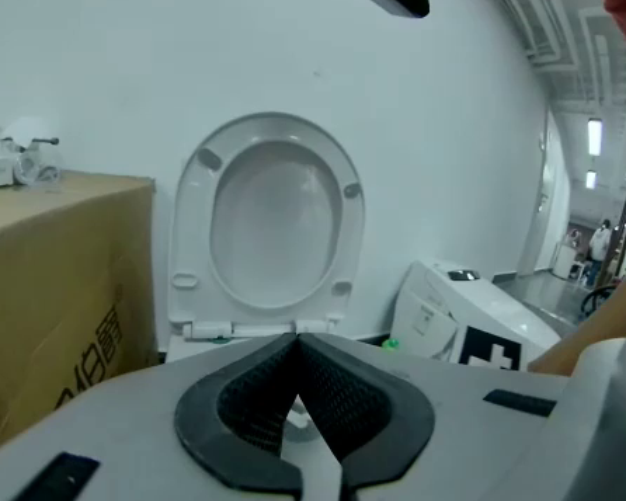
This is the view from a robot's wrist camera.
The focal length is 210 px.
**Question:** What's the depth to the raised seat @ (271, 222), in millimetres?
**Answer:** 357 mm.

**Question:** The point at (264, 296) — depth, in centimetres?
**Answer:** 37.5 cm.

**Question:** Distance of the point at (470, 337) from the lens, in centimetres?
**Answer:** 56.4 cm.

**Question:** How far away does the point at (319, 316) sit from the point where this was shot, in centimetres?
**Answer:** 43.3 cm.

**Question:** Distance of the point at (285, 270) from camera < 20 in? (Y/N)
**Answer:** Y.

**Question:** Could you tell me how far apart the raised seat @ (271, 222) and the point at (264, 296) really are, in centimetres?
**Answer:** 13.5 cm.

